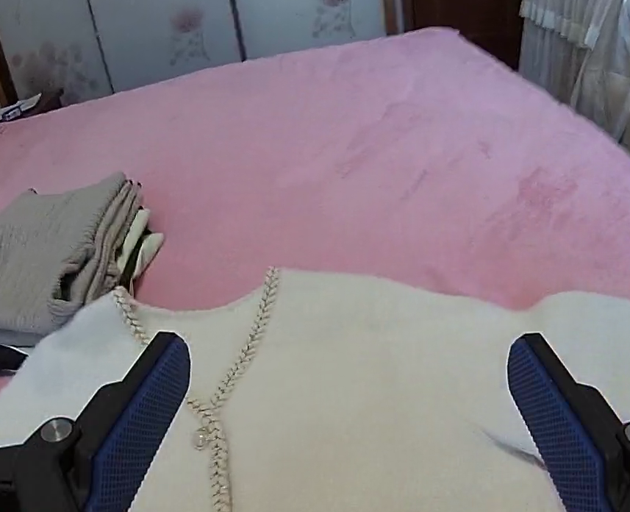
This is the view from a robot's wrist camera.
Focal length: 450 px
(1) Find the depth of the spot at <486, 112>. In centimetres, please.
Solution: 92.7 centimetres
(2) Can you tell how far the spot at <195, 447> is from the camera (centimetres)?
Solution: 41.6 centimetres
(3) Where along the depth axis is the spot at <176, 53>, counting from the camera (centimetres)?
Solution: 208.9 centimetres
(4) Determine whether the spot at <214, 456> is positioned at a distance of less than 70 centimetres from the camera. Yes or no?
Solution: yes
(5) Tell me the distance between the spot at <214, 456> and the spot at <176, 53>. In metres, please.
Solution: 2.173 metres
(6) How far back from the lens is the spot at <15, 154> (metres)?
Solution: 1.319 metres
